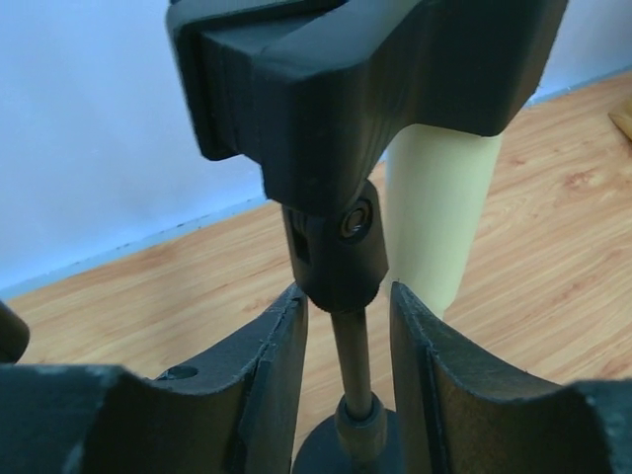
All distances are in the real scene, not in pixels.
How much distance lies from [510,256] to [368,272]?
36.1cm

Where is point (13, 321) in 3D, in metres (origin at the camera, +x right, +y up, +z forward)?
(-0.128, -0.036, 0.191)

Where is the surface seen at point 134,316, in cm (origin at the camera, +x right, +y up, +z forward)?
(-17.2, -7.6, 42.2)

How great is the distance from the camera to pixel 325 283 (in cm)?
10.4

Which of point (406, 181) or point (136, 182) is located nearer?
point (406, 181)

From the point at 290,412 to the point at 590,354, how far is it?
33.0 cm

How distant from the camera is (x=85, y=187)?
0.446 metres

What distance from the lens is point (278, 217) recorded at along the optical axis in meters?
0.493

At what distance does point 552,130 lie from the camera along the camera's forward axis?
21.45 inches

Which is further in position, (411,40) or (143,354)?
(143,354)

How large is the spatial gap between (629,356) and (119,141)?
1.638 feet

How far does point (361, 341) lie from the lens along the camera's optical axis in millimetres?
135

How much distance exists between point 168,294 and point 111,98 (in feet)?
0.624

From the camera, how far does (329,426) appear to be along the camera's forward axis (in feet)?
1.024

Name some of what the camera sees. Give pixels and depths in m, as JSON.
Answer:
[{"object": "cream handle", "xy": [438, 207], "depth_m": 0.125}, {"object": "clip", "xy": [358, 78], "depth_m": 0.058}, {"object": "thin rod", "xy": [352, 346], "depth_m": 0.136}]

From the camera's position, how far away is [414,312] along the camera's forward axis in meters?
0.110

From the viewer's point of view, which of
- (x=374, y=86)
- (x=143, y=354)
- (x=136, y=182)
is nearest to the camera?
(x=374, y=86)

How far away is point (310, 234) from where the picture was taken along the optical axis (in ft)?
0.306
